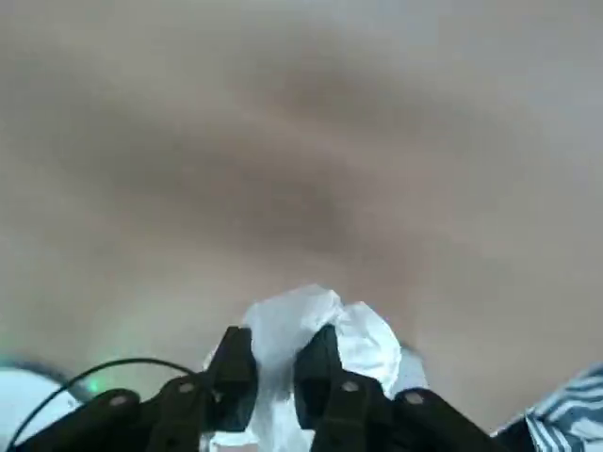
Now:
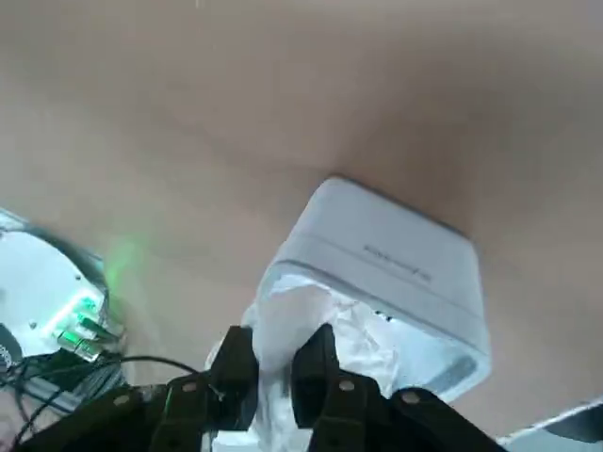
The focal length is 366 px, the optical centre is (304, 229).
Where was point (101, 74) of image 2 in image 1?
[134, 253]
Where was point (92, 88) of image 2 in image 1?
[123, 261]
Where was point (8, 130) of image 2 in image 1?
[18, 286]
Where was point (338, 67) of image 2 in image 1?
[330, 259]
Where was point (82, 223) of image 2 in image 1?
[80, 353]
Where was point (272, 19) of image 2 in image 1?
[286, 232]
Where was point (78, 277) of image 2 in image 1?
[69, 401]
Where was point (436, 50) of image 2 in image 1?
[392, 254]
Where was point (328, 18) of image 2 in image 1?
[325, 234]
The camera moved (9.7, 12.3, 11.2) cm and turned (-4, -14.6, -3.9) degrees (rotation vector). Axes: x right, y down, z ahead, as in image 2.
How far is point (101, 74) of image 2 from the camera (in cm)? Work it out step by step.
Same point in image 1: (134, 253)
Lens distortion: small
With the camera's turn undone = (134, 253) rotated by (4, 14.6, 3.9) degrees = (237, 219)
Disparity in y = 219 - 74 = 145 px
Pixels from centre = 219 - 229 = -10 px
Depth = (focal length * move down - pixels from centre * move ahead) / disparity = (366 * 12.3 - (-10) * 11.2) / 145 = (4501.8 - (-112)) / 145 = 4613.8 / 145 = 31.8 cm
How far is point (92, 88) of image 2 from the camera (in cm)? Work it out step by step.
Same point in image 1: (123, 261)
Lens distortion: small
With the camera's turn undone = (123, 261) rotated by (4, 14.6, 3.9) degrees = (228, 225)
Disparity in y = 225 - 88 = 137 px
Pixels from centre = 225 - 229 = -4 px
Depth = (focal length * move down - pixels from centre * move ahead) / disparity = (366 * 12.3 - (-4) * 11.2) / 137 = (4501.8 - (-44.8)) / 137 = 4546.6 / 137 = 33.2 cm
